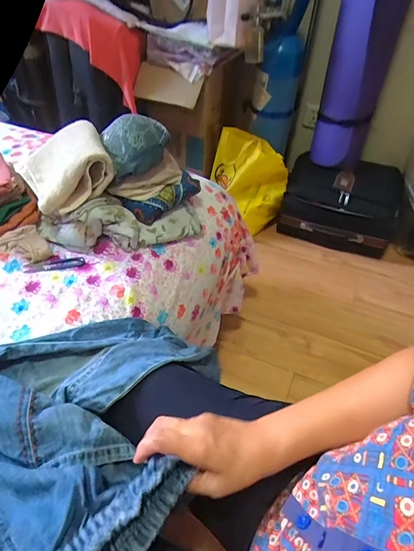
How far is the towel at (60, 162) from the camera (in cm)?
67.0
